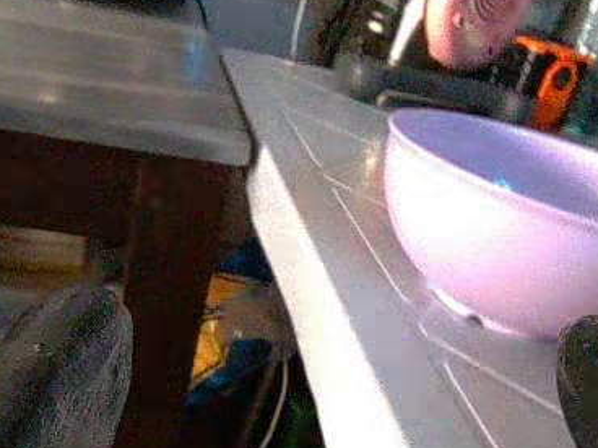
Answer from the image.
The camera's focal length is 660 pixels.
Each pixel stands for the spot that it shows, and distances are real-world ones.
Point (121, 151) and point (463, 138) sit about 0.216 m from each other.
The estimated depth of point (463, 138) from the camera is 0.328 m.
The depth of point (121, 151) is 0.424 m.
Along the camera's viewing axis, point (537, 297) is 0.238 m out.
The distance of point (384, 357) from point (392, 297) is about 0.045 m.
